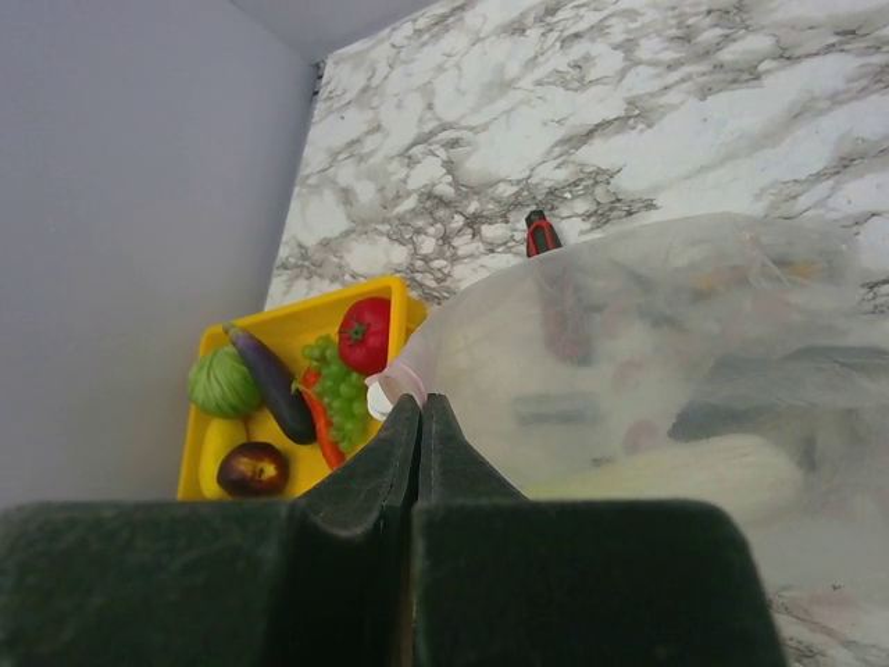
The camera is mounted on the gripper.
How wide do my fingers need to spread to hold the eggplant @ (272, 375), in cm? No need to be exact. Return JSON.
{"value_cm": 4}
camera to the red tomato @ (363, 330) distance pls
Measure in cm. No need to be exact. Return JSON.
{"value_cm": 55}
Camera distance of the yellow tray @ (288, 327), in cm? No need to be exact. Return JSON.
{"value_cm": 69}
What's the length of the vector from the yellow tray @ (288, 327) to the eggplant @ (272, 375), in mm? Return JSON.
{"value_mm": 73}
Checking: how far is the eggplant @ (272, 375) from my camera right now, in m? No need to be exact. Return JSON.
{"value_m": 0.65}
